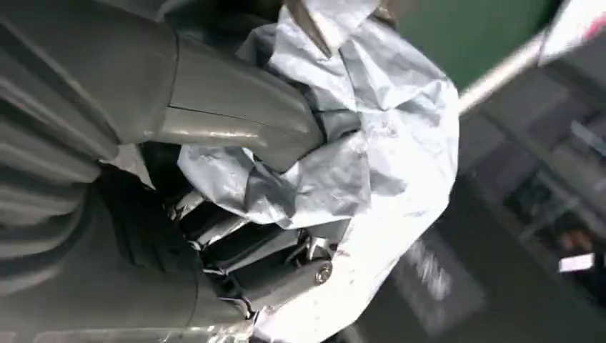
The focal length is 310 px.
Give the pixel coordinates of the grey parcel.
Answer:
(371, 179)

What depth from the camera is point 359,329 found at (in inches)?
10.14

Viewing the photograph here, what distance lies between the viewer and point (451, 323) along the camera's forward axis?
0.794 ft

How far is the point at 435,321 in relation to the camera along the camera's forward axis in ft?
0.796
